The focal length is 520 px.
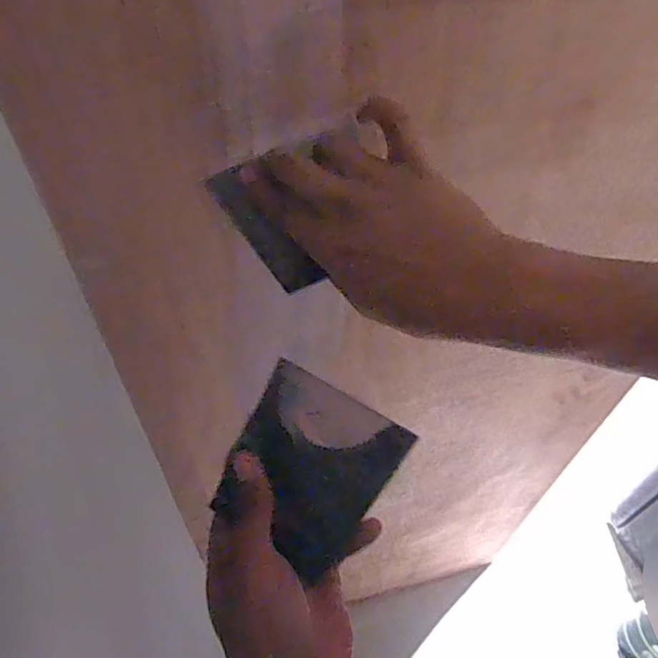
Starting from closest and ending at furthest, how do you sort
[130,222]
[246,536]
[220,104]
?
[246,536] < [220,104] < [130,222]

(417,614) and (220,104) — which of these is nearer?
(220,104)

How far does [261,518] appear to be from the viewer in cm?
28.9

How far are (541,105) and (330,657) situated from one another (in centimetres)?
40.0

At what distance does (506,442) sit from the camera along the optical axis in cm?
86.3

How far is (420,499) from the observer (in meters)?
0.914

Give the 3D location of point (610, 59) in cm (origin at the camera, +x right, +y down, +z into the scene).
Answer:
(20.9, -20.0, 38.9)

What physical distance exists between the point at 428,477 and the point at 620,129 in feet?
1.936

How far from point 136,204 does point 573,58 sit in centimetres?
32.9

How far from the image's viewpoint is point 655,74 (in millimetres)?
413

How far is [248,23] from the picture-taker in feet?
0.984

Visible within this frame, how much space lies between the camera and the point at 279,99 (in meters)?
0.333

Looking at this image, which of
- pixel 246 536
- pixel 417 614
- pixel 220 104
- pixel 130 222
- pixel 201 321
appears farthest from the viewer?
pixel 417 614

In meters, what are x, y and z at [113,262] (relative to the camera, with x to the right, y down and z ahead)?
(-0.160, -0.049, 0.389)

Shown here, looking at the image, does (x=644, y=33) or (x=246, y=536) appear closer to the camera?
(x=246, y=536)

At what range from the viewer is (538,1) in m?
0.335

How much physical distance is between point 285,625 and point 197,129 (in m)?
0.297

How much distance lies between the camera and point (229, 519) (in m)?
0.297

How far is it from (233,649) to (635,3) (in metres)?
0.478

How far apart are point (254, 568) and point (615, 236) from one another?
18.86 inches

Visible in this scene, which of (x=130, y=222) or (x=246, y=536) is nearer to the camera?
(x=246, y=536)

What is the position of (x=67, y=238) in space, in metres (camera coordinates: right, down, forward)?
(-0.179, -0.062, 0.358)

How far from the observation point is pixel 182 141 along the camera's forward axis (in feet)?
1.104
